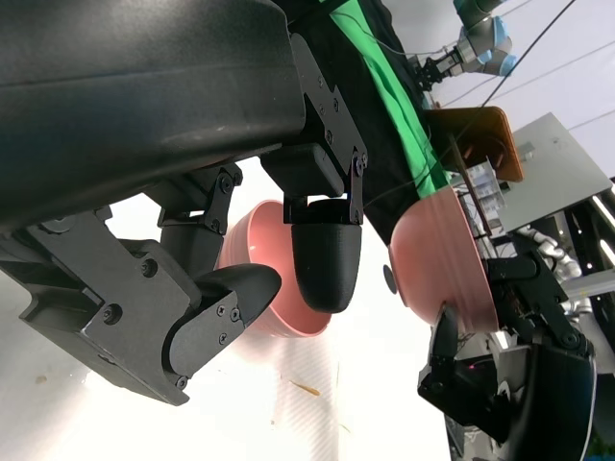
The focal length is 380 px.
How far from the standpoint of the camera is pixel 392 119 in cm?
91.9

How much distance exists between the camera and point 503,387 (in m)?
0.252

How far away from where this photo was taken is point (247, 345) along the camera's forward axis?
317 millimetres

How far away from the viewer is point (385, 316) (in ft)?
2.062

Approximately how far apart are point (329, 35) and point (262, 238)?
0.690 meters

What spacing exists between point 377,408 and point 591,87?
2.257 metres

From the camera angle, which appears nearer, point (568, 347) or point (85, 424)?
point (85, 424)

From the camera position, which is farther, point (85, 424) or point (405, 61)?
point (405, 61)

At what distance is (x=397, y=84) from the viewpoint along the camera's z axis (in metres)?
1.008

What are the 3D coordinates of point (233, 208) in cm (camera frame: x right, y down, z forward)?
(-7.8, -2.1, 37.7)

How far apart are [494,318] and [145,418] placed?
0.707 ft

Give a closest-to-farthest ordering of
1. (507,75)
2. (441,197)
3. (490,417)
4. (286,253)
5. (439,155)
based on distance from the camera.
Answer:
(490,417) < (441,197) < (286,253) < (439,155) < (507,75)

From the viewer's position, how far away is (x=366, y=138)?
97.5cm

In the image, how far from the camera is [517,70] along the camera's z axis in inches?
77.98

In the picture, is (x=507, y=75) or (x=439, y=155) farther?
(x=507, y=75)

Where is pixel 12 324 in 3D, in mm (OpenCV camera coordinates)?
(-144, 45, 181)

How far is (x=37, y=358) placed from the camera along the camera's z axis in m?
0.184

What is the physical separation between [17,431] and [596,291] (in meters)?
3.162

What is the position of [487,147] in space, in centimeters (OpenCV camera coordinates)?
(52.0, -24.8, 112.8)

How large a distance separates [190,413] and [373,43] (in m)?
0.905

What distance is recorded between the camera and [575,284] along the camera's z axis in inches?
102.53

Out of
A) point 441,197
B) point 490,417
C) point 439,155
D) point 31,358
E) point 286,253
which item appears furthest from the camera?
point 439,155

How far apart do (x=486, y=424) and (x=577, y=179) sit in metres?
1.442
